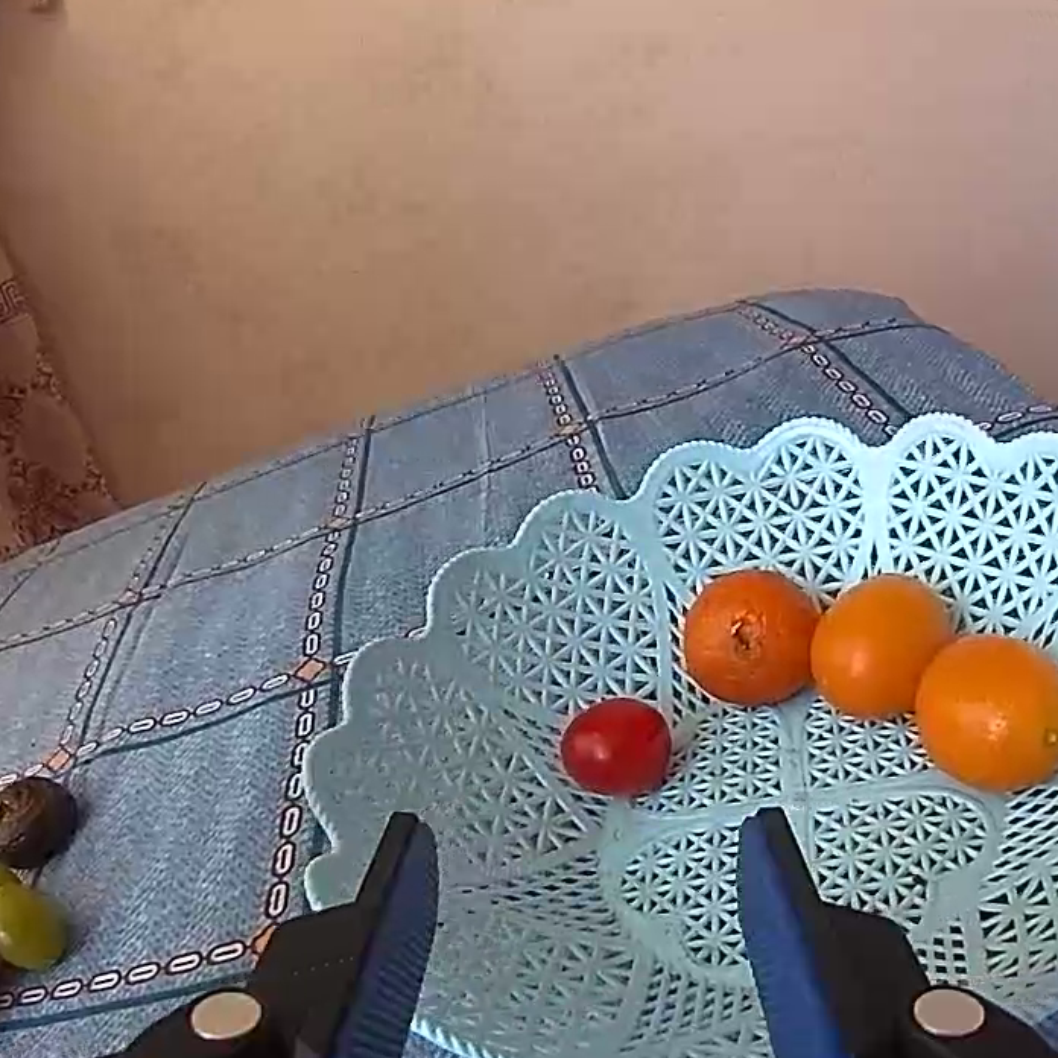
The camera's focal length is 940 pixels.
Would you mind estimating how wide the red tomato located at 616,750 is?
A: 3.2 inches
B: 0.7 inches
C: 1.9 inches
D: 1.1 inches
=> D
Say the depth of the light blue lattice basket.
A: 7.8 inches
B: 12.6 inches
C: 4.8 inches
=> A
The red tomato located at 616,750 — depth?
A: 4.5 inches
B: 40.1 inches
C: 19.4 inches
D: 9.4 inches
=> D
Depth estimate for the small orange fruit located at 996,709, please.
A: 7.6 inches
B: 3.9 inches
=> A
